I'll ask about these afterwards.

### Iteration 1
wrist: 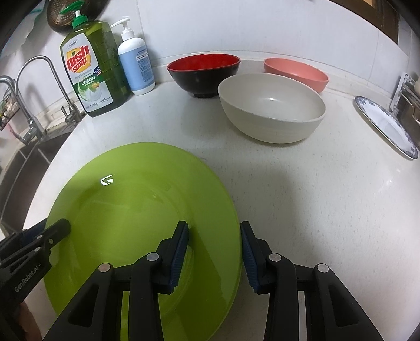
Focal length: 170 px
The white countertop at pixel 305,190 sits 0.143 m from the camera.
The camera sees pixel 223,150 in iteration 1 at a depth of 0.184 m.
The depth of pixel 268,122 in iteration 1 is 0.137 m.

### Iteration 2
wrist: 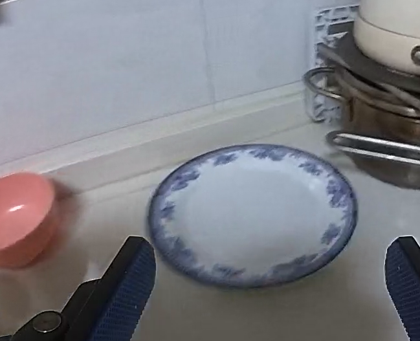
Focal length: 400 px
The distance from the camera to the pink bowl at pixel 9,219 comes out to 0.428 m.
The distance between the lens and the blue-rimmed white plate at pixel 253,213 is 0.423 m.
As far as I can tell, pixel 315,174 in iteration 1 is 0.153 m from the camera.
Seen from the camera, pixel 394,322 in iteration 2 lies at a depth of 0.291 m.
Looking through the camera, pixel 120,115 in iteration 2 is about 0.467 m away.
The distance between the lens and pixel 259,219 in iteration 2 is 0.414 m.
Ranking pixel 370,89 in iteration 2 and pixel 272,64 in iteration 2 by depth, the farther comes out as pixel 272,64 in iteration 2.
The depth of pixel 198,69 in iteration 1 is 0.280 m.
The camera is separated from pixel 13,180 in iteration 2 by 0.434 m.
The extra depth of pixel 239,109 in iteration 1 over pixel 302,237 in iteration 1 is 0.026 m.
